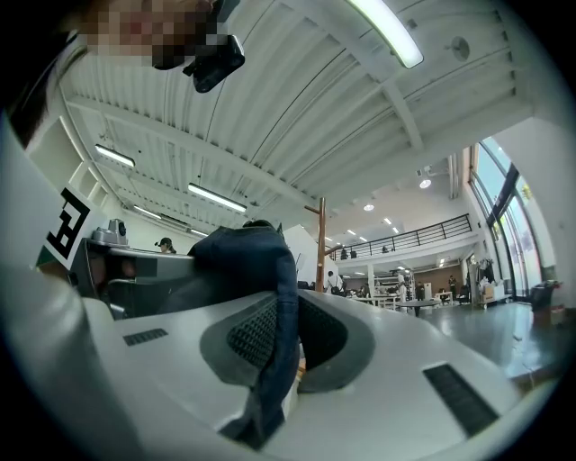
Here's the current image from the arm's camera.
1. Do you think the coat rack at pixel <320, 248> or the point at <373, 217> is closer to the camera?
coat rack at pixel <320, 248>
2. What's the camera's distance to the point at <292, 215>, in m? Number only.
3.297
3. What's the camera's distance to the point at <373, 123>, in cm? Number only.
120.2
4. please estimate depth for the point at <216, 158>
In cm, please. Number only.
178.7
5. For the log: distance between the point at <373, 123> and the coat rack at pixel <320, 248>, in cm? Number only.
165.1
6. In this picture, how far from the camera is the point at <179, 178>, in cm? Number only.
253.8
